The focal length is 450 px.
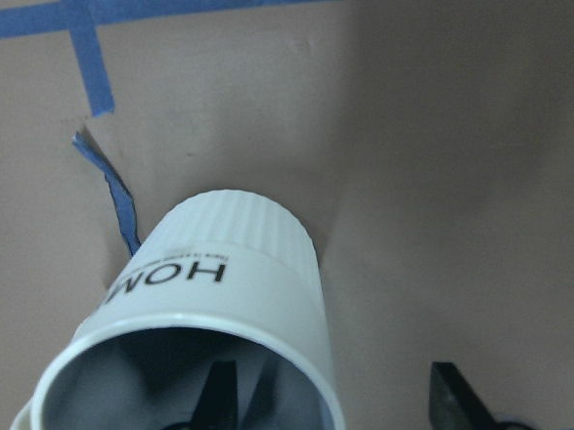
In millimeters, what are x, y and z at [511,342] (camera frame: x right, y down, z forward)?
(113, 64, 225)

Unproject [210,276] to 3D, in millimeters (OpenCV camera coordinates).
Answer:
(-21, 17, 125)

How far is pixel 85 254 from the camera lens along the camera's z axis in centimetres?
21.0

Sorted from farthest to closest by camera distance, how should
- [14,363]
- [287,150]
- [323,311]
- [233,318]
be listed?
[14,363] → [287,150] → [323,311] → [233,318]

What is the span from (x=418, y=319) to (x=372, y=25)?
136mm

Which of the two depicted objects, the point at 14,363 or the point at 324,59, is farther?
the point at 14,363

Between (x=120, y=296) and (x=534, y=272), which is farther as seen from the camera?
(x=534, y=272)

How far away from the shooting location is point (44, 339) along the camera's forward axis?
230mm

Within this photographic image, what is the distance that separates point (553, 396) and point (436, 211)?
5.20 inches

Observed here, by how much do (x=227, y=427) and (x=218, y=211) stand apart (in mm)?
75

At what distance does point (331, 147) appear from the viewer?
18.8cm

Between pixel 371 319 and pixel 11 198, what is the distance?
0.566ft

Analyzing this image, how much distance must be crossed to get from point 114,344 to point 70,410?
0.028 meters

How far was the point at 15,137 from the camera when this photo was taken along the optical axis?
18.9cm

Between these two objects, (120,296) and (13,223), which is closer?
(120,296)

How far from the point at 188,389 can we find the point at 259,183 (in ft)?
0.292

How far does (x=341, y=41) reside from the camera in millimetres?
171

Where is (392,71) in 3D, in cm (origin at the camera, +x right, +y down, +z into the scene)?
(4.1, -5.5, 17.5)

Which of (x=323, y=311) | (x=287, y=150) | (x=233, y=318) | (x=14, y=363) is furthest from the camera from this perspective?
(x=14, y=363)

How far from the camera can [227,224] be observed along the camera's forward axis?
16.0cm

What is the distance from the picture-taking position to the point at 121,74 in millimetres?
178

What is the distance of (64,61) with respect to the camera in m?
0.177

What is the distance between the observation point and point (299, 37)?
17.1cm
